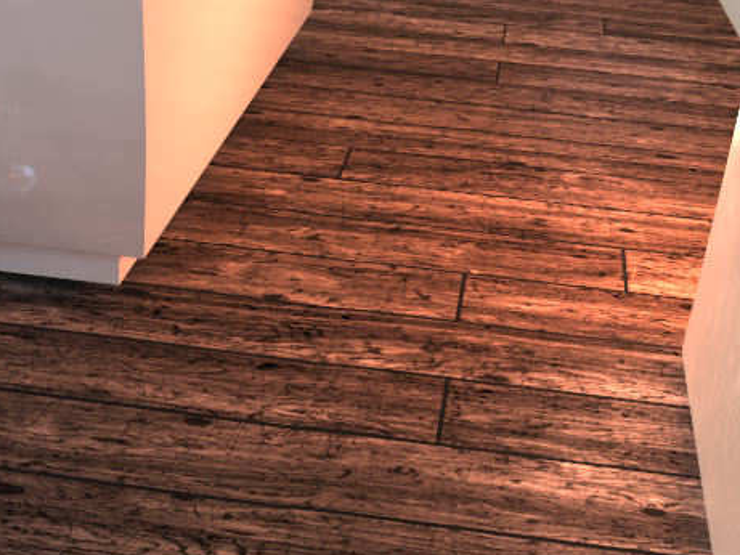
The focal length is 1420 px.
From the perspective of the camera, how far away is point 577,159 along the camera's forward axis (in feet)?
10.8

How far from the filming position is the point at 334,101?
3.56m

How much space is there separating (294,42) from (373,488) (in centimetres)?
226

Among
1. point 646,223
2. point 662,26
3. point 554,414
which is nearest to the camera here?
point 554,414

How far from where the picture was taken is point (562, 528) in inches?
76.4

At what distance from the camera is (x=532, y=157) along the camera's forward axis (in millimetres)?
3289

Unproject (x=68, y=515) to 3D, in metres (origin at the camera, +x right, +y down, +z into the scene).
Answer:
(-0.40, 0.32, 1.88)

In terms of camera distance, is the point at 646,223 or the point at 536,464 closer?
the point at 536,464

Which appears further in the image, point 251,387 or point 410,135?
point 410,135

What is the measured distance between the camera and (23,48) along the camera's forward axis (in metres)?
2.11

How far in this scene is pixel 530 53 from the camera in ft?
13.5

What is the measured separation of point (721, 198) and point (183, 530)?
3.31 feet

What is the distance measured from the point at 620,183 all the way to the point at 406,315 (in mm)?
886

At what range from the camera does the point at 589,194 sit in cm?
310

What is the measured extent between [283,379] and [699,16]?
113 inches

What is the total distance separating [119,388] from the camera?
7.17ft

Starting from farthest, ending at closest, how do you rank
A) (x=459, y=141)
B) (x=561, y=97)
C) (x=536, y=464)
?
1. (x=561, y=97)
2. (x=459, y=141)
3. (x=536, y=464)

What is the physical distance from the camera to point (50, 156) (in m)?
2.25

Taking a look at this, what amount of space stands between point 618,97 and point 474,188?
2.85ft

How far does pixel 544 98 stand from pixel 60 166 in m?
1.76

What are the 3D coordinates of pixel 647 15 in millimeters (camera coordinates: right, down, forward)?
(898, -849, 4627)

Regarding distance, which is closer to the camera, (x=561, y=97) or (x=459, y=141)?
(x=459, y=141)

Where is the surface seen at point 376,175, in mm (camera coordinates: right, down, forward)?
(14, -222, 3109)
